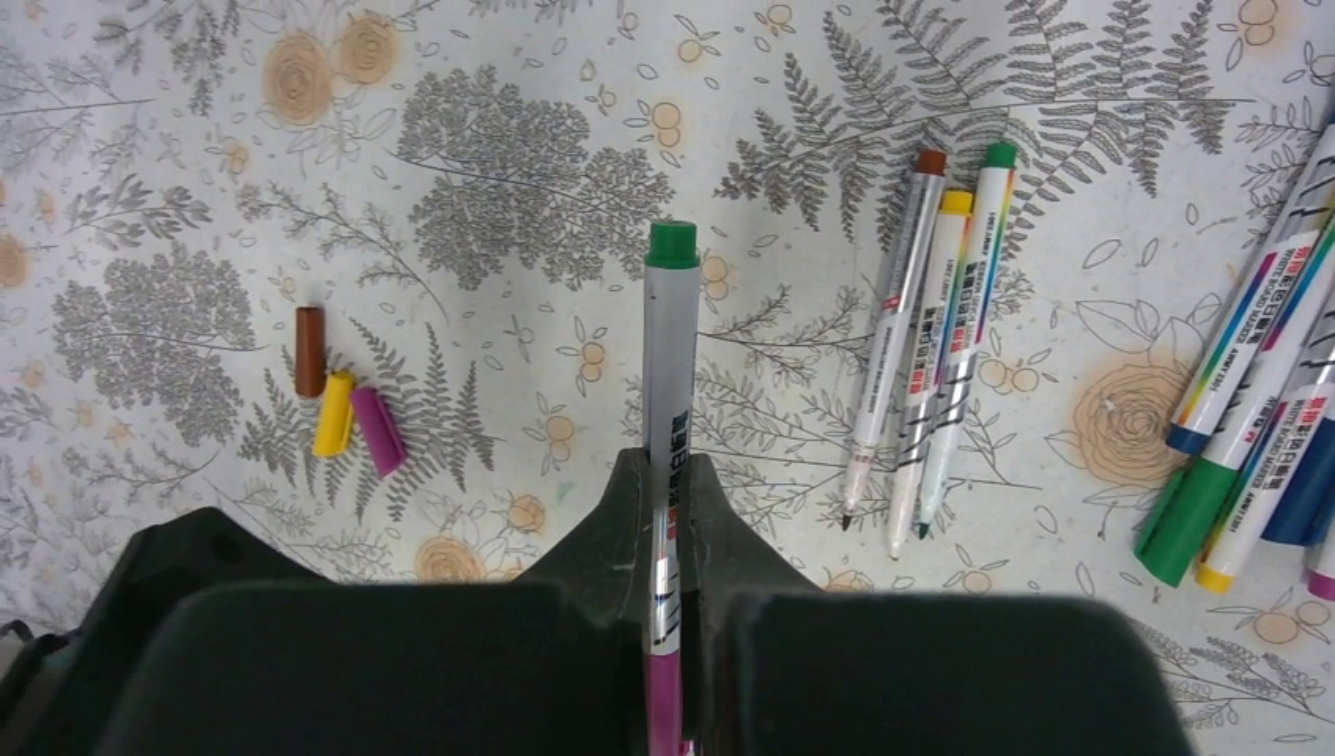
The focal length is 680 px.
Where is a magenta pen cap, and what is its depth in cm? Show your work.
Location: (381, 437)
Edge pixels: (363, 388), (394, 468)
Apparent size = √((394 - 363)² + (468 - 388)²) = 86 px
Physical size ≈ 4.0 cm
Depth = focal length × physical size / apparent size = 680 × 4.0 / 86 = 31.6 cm
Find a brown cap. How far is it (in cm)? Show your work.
Location: (307, 314)
Edge pixels: (310, 307), (310, 397)
Apparent size = 397 - 307 = 90 px
Physical size ≈ 4.2 cm
Depth = focal length × physical size / apparent size = 680 × 4.2 / 90 = 31.7 cm
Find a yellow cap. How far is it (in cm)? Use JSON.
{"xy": [957, 203], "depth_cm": 22.0}
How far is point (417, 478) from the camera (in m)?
0.32
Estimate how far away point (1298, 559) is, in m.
0.21
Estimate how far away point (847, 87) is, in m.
0.23
